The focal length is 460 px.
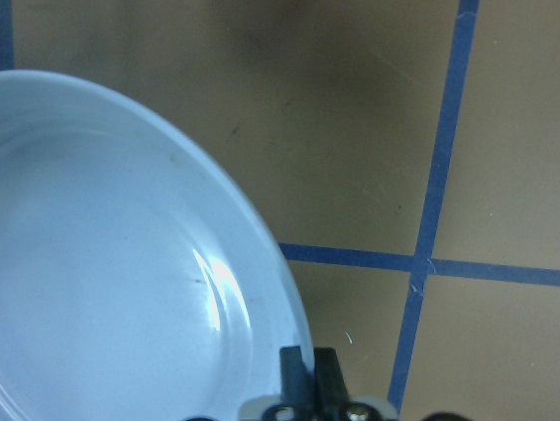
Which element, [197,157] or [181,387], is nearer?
[197,157]

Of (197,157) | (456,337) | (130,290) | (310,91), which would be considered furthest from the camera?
(456,337)

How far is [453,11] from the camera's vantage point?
0.236 m

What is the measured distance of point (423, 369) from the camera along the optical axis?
0.288 metres

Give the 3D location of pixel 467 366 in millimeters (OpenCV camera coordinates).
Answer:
(116, 97, 287)

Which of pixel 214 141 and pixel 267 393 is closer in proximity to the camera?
pixel 267 393

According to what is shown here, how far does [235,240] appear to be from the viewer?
162mm

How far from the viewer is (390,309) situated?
0.912 ft

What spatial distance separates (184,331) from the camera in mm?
177

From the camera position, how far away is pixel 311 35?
0.239 m

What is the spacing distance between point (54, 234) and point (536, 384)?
290mm

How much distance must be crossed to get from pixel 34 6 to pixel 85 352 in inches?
7.02

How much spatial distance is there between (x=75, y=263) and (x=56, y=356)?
0.136ft

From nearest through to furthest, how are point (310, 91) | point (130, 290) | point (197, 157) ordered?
point (197, 157) < point (130, 290) < point (310, 91)

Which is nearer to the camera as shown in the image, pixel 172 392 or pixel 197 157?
pixel 197 157

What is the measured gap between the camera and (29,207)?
0.559 ft

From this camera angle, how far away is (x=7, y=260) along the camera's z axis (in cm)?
17.6

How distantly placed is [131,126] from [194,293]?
0.065m

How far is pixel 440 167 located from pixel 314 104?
0.078 m

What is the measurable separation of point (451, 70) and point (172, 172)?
16.5 cm

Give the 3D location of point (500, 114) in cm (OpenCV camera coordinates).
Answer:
(11.8, -5.1, 24.9)

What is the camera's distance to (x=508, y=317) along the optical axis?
279 millimetres

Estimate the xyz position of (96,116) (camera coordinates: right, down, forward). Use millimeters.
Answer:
(-62, -31, 154)
